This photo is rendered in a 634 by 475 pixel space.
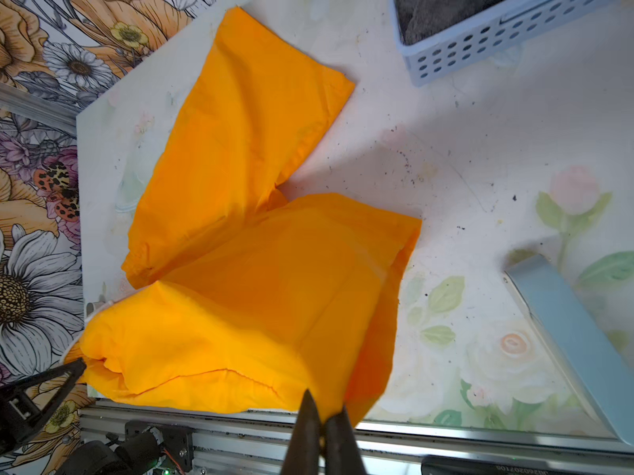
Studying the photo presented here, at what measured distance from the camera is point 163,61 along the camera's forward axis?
1.961 feet

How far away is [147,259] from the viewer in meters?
0.512

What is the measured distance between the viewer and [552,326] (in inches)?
8.77

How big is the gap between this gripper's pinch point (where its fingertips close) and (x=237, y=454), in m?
0.462

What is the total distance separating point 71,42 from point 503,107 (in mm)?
817

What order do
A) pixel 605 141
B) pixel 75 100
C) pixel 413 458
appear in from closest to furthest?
pixel 605 141
pixel 413 458
pixel 75 100

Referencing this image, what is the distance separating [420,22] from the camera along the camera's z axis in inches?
10.47

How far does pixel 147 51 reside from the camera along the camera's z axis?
24.92 inches

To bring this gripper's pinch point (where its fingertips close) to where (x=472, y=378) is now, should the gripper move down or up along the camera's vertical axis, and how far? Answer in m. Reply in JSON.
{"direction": "down", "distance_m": 0.095}

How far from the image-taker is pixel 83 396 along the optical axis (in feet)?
2.200

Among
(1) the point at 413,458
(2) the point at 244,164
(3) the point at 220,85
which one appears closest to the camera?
(1) the point at 413,458

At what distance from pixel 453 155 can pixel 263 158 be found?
27.2 centimetres

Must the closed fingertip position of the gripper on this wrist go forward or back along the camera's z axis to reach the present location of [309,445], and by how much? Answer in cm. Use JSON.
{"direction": "back", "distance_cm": 2.7}

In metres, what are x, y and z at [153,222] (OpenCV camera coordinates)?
(-0.311, -0.025, 0.517)

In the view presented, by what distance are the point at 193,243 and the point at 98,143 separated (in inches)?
18.64

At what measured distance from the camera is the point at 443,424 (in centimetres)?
31.4

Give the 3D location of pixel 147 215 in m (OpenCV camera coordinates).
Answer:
(-0.325, -0.038, 0.522)

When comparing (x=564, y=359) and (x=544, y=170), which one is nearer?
(x=564, y=359)

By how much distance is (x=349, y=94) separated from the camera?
388mm

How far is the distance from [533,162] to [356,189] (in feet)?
0.651

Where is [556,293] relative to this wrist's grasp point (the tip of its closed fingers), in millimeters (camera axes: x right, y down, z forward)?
(209, -9, 135)

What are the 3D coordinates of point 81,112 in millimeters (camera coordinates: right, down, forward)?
(-641, -318, 757)

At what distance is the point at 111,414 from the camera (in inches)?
23.66

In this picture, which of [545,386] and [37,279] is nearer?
[545,386]

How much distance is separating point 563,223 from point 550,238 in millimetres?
18

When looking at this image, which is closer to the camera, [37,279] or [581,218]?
[581,218]

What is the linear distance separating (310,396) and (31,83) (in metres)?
0.984
